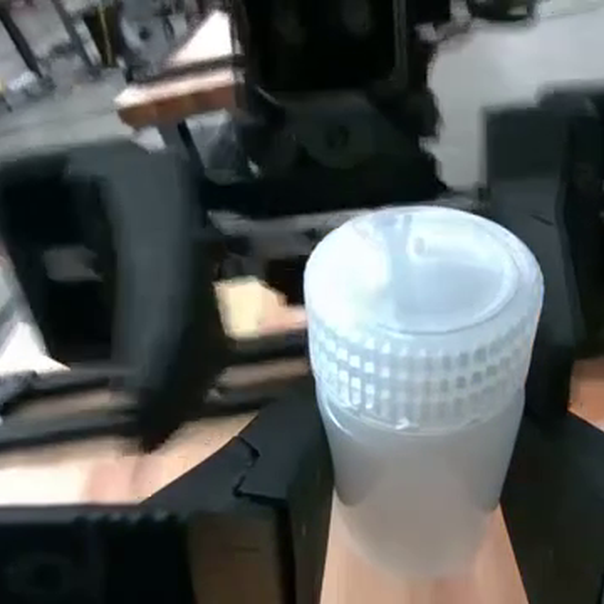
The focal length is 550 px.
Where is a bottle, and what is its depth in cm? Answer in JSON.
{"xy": [423, 287], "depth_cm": 7.2}
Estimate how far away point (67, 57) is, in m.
4.880
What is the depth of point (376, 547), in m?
0.097
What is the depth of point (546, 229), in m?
0.112
